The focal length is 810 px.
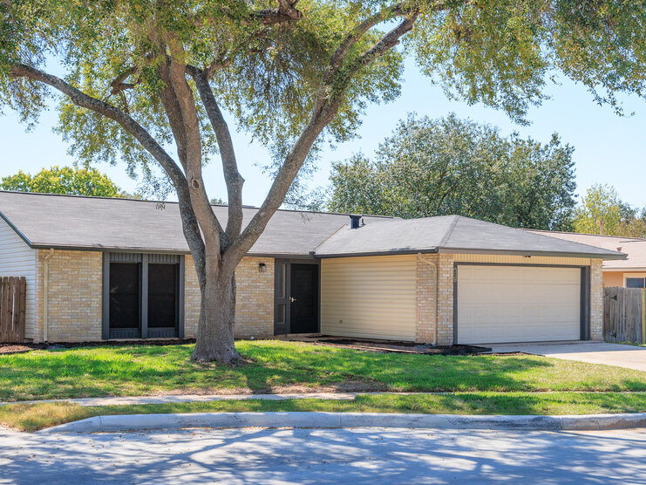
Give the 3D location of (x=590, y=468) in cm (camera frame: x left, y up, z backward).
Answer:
(-259, -219, -797)

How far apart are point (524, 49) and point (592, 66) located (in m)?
1.21

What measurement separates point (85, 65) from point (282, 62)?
14.4 ft

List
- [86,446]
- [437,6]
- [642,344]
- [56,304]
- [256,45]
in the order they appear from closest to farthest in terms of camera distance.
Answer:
[86,446] < [437,6] < [256,45] < [56,304] < [642,344]

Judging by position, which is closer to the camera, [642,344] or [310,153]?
[310,153]

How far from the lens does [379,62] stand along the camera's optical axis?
18741mm

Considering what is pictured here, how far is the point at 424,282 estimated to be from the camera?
69.6 ft

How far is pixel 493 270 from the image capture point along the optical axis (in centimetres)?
2199

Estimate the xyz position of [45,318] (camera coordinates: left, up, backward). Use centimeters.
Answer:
(703, -194, -2019)

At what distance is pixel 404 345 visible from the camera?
68.4 feet

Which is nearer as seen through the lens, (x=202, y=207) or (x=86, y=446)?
(x=86, y=446)

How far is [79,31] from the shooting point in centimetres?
1248

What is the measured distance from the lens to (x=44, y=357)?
54.8 feet

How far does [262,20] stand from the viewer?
15.8 metres

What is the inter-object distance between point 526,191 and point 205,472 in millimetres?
39593

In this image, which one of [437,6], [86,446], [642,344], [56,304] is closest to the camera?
[86,446]

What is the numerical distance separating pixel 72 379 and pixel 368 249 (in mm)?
10949

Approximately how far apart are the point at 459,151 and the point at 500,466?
3667 cm

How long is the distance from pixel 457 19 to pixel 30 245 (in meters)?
11.4

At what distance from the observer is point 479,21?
14.0m

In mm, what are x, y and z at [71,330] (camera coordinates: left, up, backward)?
(6470, -2259, -20545)

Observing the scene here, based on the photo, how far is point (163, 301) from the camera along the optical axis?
22290 mm

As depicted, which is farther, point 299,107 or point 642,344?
point 642,344
